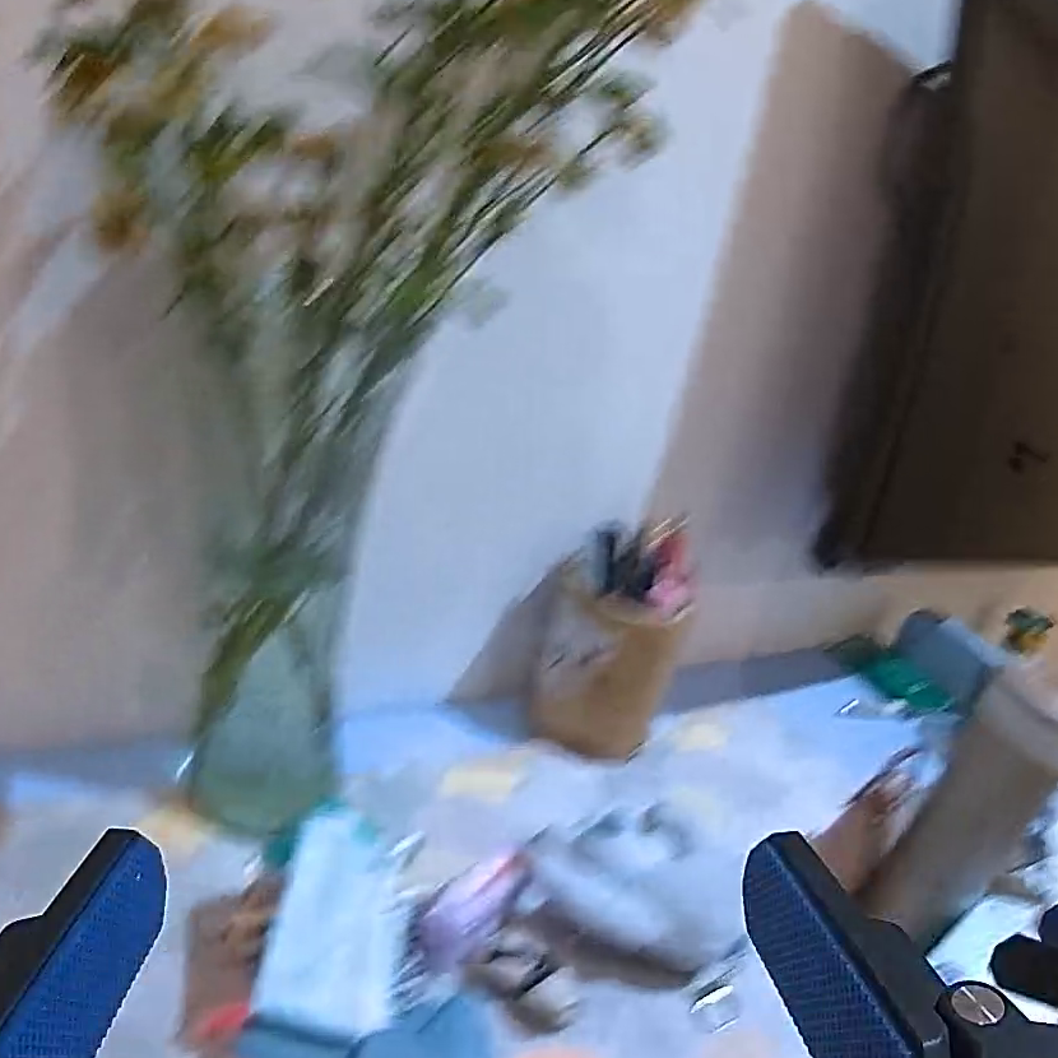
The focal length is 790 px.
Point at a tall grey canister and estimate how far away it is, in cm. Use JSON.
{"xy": [985, 790], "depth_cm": 34.9}
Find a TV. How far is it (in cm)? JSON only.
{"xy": [1017, 332], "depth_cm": 48.8}
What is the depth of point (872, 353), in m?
0.56
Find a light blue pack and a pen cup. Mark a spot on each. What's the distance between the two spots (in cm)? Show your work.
Light blue pack: pixel (329, 943), depth ≈ 28.8 cm
Pen cup: pixel (609, 676), depth ≈ 49.2 cm
Difference across the image ≈ 17.5 cm
Depth difference = 49.2 − 28.8 = 20.4 cm
Total distance = √(difference across the image² + depth difference²) = √(17.5² + 20.4²) = 26.9 cm
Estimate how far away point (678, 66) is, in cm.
36.4
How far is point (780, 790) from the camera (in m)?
0.53
